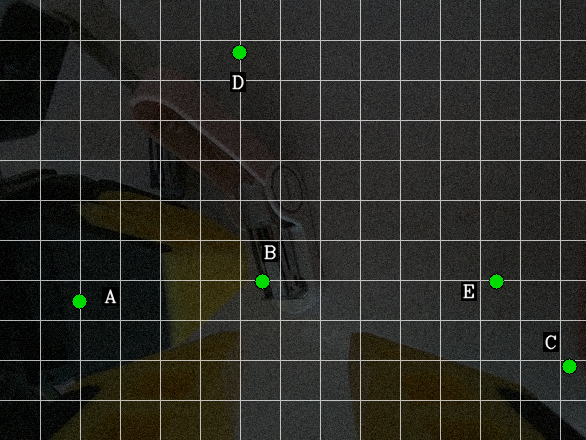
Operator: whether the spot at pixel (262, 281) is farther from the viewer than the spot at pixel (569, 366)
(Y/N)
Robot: Y
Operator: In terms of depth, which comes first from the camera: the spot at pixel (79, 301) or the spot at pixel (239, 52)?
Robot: spot at pixel (79, 301)
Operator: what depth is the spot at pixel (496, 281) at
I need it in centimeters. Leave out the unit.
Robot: 12.0
